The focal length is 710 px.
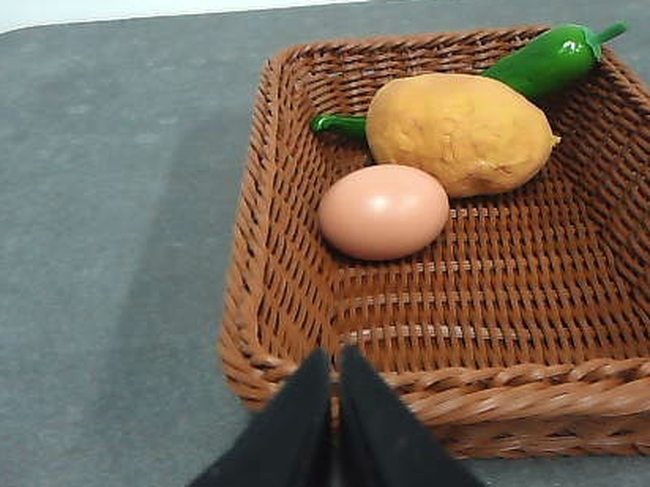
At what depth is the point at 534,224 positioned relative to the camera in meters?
0.35

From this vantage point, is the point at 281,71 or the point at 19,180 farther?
the point at 19,180

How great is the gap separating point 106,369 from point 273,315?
95 millimetres

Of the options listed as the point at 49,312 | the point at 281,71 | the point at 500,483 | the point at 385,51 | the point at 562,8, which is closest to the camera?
the point at 500,483

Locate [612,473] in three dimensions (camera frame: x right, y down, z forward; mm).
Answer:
(98, 78, 249)

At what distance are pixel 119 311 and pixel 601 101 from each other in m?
0.26

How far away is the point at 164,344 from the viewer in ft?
1.03

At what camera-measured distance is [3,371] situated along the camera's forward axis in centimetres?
30.8

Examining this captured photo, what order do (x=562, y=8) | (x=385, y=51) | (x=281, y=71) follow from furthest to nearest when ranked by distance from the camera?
(x=562, y=8) → (x=385, y=51) → (x=281, y=71)

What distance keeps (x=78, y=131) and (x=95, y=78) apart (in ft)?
0.34

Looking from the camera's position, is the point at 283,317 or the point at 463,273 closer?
the point at 283,317

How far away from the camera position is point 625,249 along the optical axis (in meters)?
0.32

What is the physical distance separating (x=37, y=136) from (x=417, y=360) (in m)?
0.34

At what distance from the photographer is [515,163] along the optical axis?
338 mm

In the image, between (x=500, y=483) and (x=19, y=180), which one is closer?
(x=500, y=483)

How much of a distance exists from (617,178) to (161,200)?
0.803 feet

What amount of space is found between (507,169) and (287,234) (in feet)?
0.38

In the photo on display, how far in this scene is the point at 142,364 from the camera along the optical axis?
306 mm

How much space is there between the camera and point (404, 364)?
28.2cm

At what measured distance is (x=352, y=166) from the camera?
40.5 centimetres

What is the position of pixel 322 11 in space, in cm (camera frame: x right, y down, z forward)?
(-0.2, -22.9, 69.4)

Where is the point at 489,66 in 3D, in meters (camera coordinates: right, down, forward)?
(0.096, -0.103, 0.409)

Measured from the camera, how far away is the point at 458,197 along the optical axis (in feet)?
1.18
